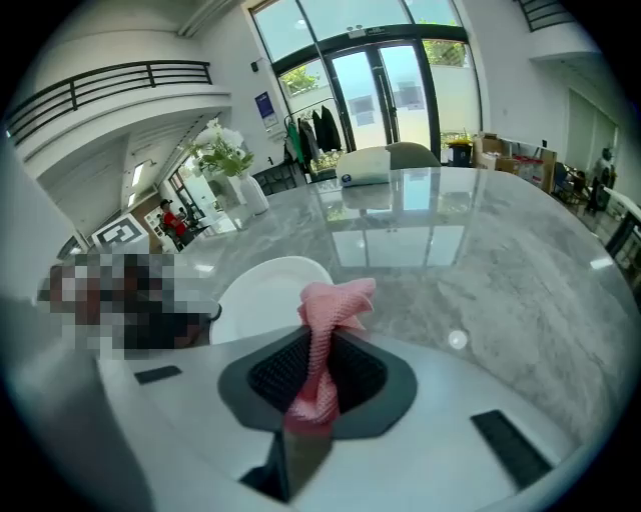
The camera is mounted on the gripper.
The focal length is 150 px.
The camera is separated from pixel (297,215) by 346 mm.
Relative to the camera, pixel (436,219) sits at a depth of 192 mm.
The distance between the lens and pixel (348,304) is 110 mm.
Pixel (392,208) and pixel (348,304) are 211 mm apart.
The picture puts pixel (301,147) at a depth of 2284 mm.
Between pixel (247,287) and pixel (392,208), the lens is nearest to pixel (247,287).
